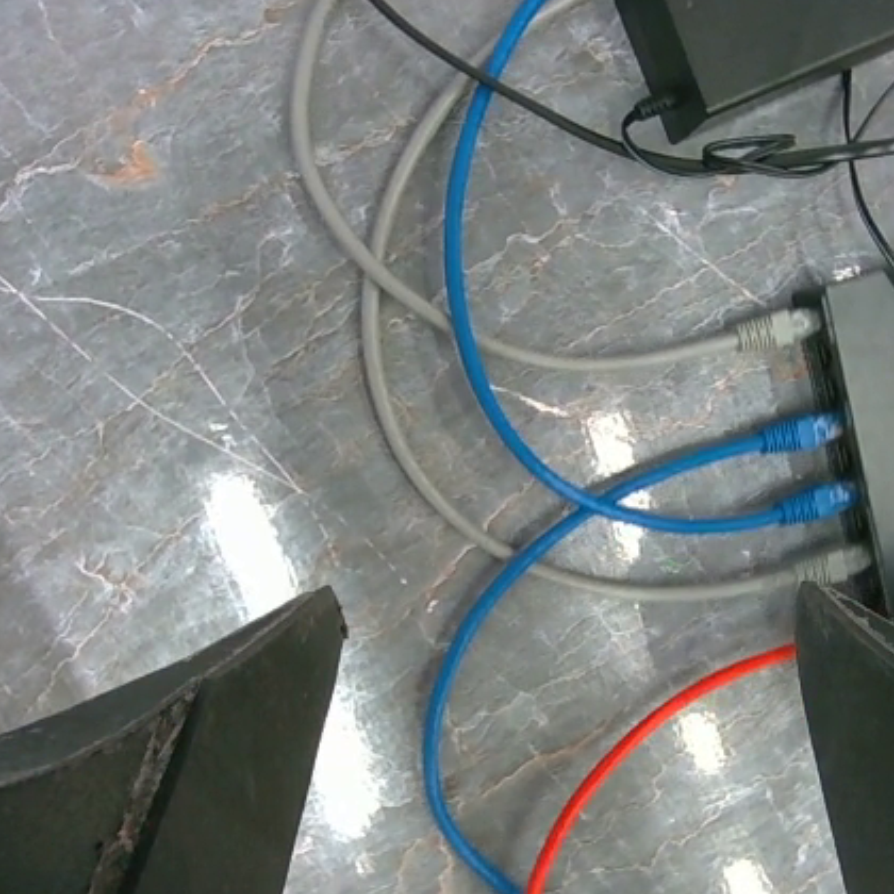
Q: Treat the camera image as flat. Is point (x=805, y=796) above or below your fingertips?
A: Point (x=805, y=796) appears below the fingertips in the camera image.
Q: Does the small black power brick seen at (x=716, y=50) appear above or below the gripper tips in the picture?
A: In the picture, the small black power brick seen at (x=716, y=50) is above the gripper tips.
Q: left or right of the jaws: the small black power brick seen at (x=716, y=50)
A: Easy: right.
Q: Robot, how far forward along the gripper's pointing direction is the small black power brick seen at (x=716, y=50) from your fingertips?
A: Something like 22cm.
